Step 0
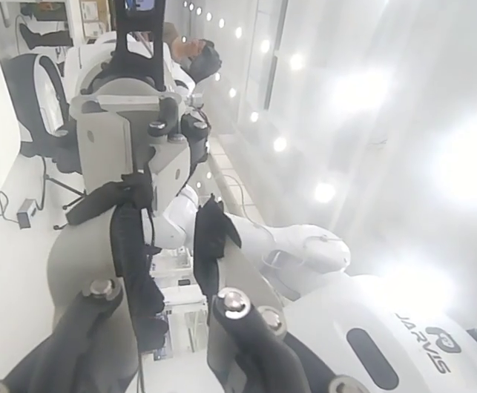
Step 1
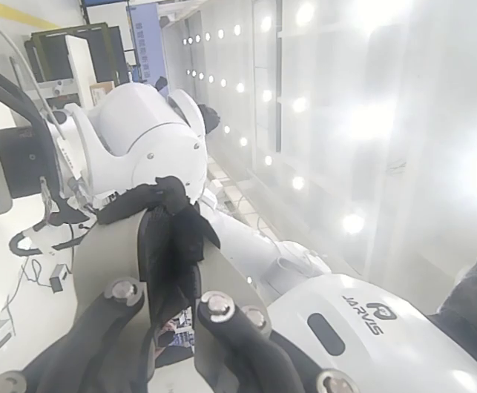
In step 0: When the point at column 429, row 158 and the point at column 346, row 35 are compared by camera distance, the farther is the point at column 346, row 35.
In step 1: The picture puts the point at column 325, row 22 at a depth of 18 feet.
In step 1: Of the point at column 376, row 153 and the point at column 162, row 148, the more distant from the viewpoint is the point at column 376, row 153.
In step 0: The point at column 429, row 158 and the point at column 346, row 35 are 7 feet apart.
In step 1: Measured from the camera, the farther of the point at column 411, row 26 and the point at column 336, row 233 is the point at column 336, row 233.
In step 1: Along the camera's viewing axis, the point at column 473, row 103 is 13 feet out.
